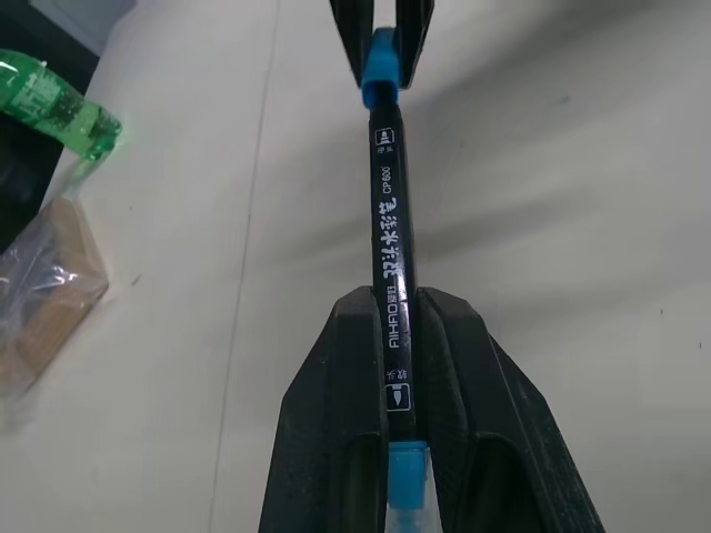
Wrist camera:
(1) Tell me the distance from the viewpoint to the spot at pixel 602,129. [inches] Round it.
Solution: 7 inches
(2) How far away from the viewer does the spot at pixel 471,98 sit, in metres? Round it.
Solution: 0.22 metres
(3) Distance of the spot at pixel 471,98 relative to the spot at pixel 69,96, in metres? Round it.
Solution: 0.43 metres
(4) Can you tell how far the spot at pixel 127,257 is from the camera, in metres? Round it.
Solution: 0.36 metres
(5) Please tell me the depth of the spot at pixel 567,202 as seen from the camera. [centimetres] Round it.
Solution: 17 centimetres
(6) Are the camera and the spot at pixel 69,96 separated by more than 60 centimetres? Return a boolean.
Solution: false
